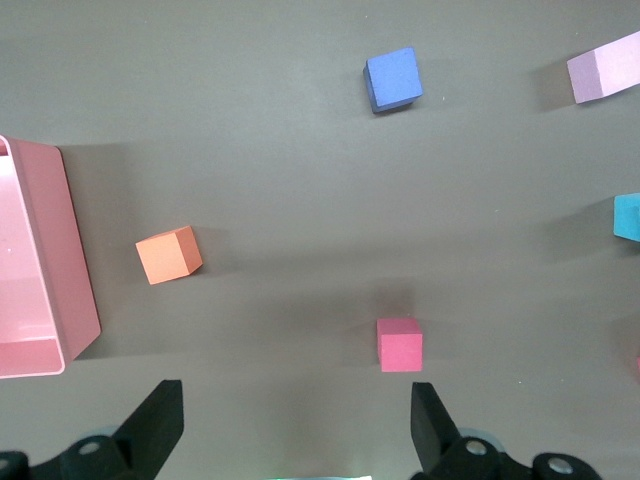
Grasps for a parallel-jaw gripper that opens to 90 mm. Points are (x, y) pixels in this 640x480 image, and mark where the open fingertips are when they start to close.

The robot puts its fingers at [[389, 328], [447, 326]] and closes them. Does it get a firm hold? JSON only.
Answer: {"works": false, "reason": "finger_hits_object"}

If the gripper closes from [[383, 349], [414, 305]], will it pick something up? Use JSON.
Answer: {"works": false, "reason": "finger_hits_object"}

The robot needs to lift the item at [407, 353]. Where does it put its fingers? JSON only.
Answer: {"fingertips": [[371, 344], [423, 342]]}

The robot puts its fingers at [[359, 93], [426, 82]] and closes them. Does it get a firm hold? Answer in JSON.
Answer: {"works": true}

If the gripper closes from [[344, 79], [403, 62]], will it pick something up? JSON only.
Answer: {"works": false, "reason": "finger_hits_object"}

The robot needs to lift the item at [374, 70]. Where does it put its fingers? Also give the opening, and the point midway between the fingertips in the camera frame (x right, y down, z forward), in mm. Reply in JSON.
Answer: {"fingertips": [[361, 90], [421, 73]], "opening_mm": 80, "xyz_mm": [89, -212, 506]}

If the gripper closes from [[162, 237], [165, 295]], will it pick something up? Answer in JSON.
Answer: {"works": false, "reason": "finger_hits_object"}

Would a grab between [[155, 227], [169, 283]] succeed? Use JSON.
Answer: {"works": true}

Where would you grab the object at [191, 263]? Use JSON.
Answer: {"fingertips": [[167, 226], [183, 279]]}

